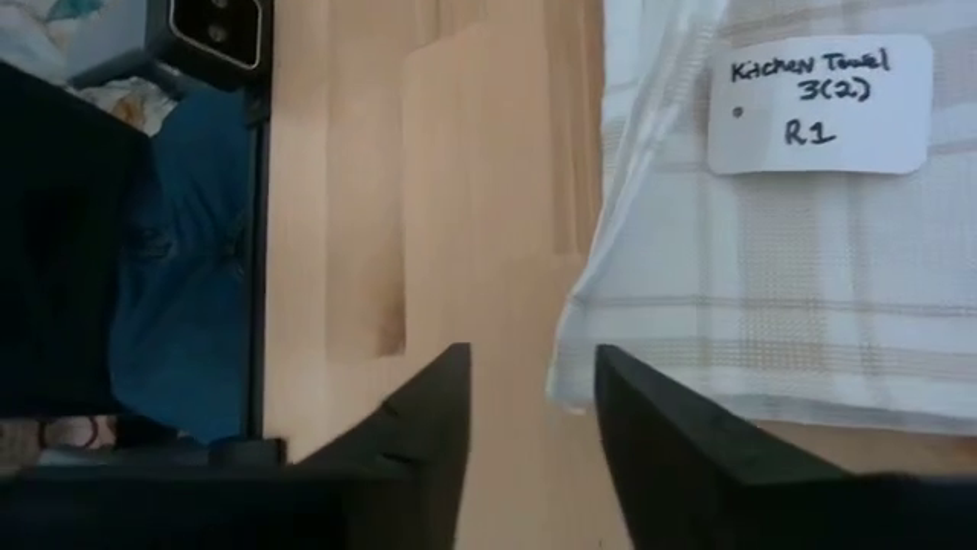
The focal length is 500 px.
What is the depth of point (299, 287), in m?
0.237
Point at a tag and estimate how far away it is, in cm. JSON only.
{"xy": [820, 104], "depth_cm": 13.2}
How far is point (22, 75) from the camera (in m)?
0.610
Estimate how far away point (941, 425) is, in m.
0.115
